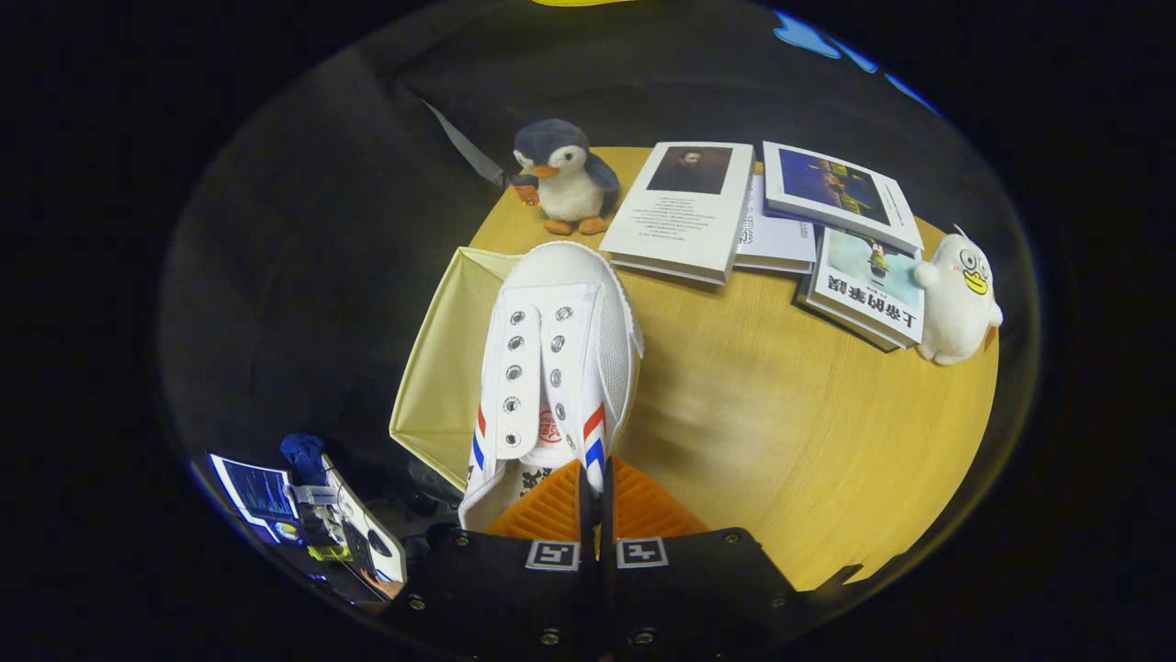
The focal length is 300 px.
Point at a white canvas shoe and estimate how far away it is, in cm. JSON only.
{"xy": [551, 359], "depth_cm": 14.0}
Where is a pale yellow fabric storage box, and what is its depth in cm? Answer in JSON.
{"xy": [441, 368], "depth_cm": 34.1}
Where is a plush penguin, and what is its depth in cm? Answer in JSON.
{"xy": [562, 175], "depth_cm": 34.7}
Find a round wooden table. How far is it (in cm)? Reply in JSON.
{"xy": [781, 414], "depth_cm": 30.8}
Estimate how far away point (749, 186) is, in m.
0.323
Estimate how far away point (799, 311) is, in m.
0.333
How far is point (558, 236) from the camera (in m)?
0.511
